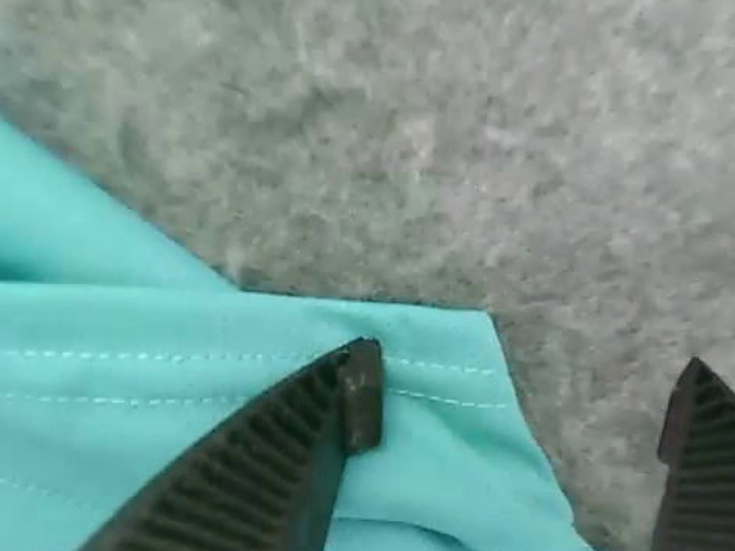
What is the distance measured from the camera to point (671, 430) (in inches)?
4.19

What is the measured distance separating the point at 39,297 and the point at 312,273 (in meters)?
0.04

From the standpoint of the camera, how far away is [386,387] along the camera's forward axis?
0.398 ft

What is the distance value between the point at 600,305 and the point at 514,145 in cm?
3.3

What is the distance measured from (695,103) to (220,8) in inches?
3.01

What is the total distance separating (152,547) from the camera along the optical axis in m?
0.08

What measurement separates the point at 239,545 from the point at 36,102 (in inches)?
3.02

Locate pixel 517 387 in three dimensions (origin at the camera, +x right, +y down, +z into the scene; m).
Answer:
(0.028, 0.021, 0.129)

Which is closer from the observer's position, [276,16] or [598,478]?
[276,16]

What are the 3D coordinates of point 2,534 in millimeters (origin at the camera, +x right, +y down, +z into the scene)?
(-62, 44, 128)

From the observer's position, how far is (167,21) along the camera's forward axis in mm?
110

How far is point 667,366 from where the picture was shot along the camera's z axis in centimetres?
12.5

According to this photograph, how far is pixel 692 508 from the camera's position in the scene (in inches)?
3.50

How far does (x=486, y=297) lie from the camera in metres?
0.12

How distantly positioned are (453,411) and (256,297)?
3.9cm

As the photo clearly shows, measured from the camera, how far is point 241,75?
11.2 cm

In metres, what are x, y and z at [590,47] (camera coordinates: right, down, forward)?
(0.035, -0.036, 0.107)

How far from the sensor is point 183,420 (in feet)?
0.39

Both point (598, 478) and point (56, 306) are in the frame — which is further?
point (598, 478)

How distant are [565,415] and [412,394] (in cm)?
3.1
